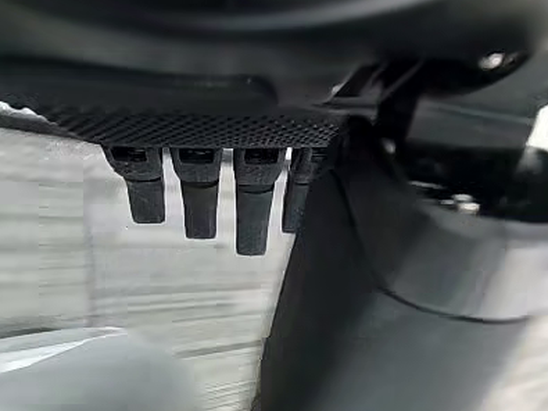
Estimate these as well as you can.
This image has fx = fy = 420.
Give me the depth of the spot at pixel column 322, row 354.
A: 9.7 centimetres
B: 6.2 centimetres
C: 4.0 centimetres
B: 6.2 centimetres
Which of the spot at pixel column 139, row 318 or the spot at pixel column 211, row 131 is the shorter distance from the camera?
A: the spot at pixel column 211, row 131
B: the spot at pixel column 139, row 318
A: the spot at pixel column 211, row 131
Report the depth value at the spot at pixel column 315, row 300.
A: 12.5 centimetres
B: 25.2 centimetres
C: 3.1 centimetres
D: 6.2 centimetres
D: 6.2 centimetres
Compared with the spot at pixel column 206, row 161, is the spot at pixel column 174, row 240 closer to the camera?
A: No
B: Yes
A: No
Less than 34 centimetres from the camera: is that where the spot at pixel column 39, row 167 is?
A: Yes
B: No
B: No
